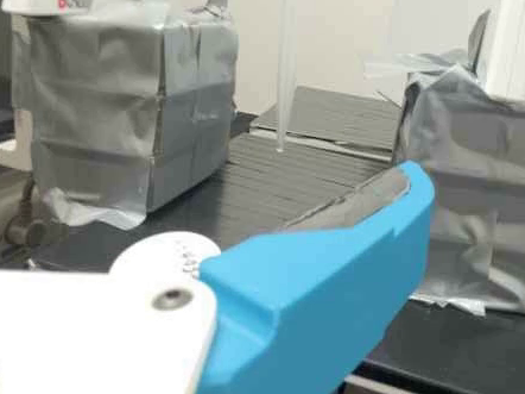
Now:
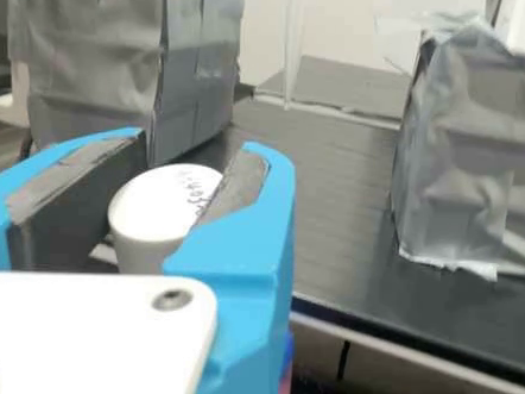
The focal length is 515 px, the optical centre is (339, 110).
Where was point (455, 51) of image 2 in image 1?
[437, 97]
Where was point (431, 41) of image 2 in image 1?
[416, 84]
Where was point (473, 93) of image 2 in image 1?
[455, 136]
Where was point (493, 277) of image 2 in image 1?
[481, 313]
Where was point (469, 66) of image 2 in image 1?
[451, 110]
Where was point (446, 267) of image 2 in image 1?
[435, 303]
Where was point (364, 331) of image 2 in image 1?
[359, 373]
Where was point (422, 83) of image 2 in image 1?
[408, 125]
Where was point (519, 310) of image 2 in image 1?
[506, 345]
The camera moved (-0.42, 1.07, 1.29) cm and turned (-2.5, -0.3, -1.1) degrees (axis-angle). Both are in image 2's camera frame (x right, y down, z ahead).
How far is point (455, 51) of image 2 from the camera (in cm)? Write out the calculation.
In image 1: (437, 97)
Lens distortion: small
With the camera's turn undone = (437, 97) rotated by (2.5, 0.3, 1.1) degrees = (440, 76)
Parallax in y = 76 - 51 = 25 px
Pixels from centre = 76 - 110 = -34 px
Depth = (focal length * move down - pixels from centre * move ahead) / parallax = (515 * 1.07 - (-34) * 1.29) / 25 = (551.05 - (-43.86)) / 25 = 594.91 / 25 = 23.8 cm
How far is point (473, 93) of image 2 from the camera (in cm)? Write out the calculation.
In image 1: (455, 136)
Lens distortion: small
With the camera's turn undone = (455, 136) rotated by (2.5, 0.3, 1.1) degrees = (457, 116)
Parallax in y = 116 - 93 = 23 px
Pixels from centre = 116 - 110 = 6 px
Depth = (focal length * move down - pixels from centre * move ahead) / parallax = (515 * 1.07 - 6 * 1.29) / 23 = (551.05 - 7.74) / 23 = 543.31 / 23 = 23.6 cm
